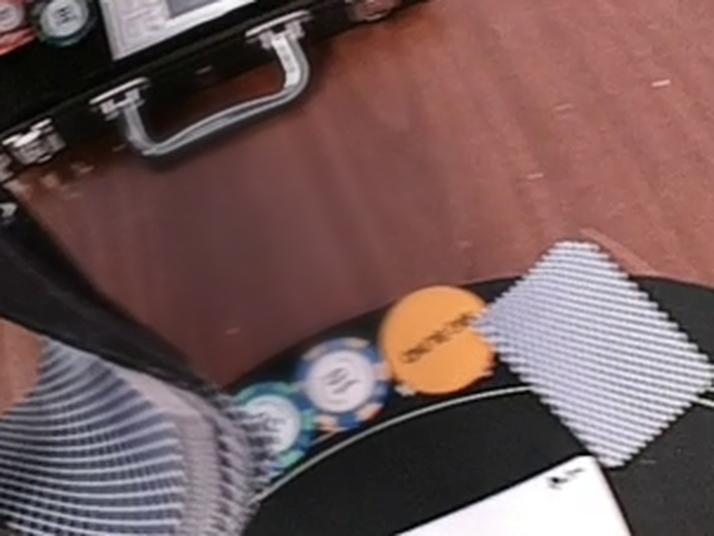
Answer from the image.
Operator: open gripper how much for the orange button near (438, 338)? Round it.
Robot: 0.04m
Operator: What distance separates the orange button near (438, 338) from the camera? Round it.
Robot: 0.34m
